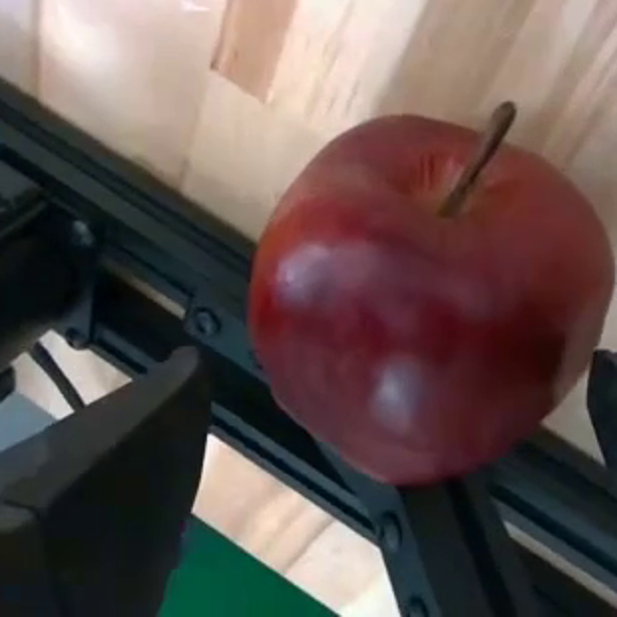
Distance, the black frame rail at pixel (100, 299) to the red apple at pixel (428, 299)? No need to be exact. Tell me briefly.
My estimate is 14 cm.
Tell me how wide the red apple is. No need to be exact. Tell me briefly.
It measures about 6 cm.
